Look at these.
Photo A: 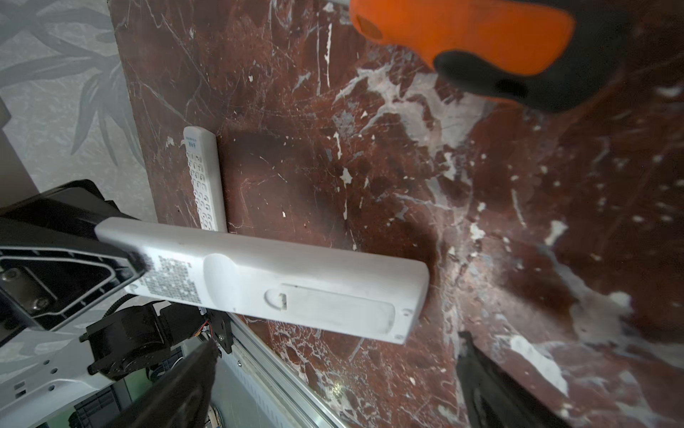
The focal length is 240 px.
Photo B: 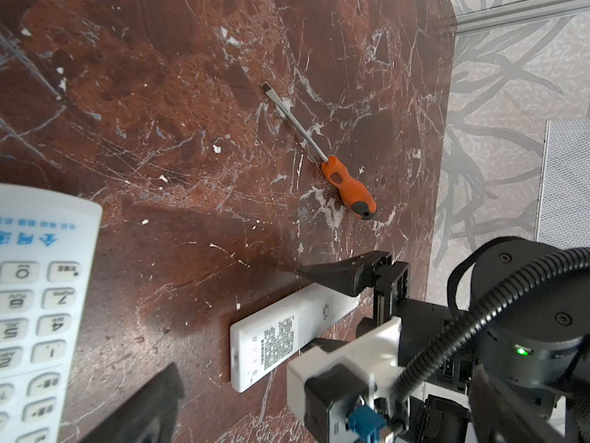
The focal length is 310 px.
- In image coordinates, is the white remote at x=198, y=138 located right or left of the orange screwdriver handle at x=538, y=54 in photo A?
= left
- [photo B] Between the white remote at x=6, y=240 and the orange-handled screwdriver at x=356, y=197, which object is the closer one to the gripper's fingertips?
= white remote
